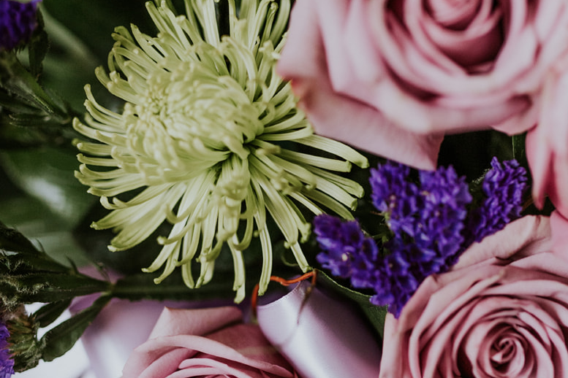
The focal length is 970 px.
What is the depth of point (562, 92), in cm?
20.3
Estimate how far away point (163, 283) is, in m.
0.314
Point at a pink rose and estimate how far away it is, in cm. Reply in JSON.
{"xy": [438, 21], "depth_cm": 20.7}
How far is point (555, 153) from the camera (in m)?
0.203
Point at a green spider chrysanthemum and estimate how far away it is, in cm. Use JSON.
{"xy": [208, 139], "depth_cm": 25.9}
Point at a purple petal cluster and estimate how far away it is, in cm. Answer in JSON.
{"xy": [417, 227], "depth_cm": 23.4}
